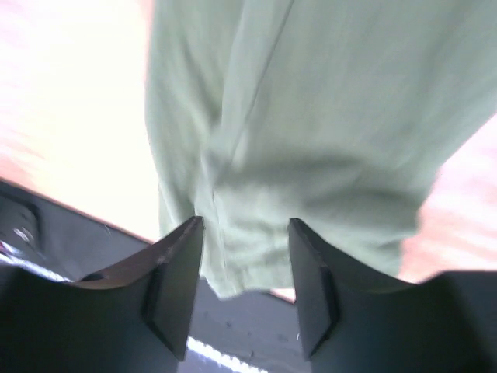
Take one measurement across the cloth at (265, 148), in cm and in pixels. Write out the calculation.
Actual size ≈ 21.6 cm
Edge pixels: (151, 148), (457, 148)
Size in the image = 457 - 151 = 306 px
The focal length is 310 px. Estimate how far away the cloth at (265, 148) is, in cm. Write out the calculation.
Depth = focal length · actual size / size in the image = 310 · 21.6 / 306 = 21.9 cm
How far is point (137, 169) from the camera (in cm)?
26.8
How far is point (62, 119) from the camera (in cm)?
26.8
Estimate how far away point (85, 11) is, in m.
0.220
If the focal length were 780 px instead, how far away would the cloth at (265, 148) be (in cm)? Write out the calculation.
Depth = focal length · actual size / size in the image = 780 · 21.6 / 306 = 55.1 cm
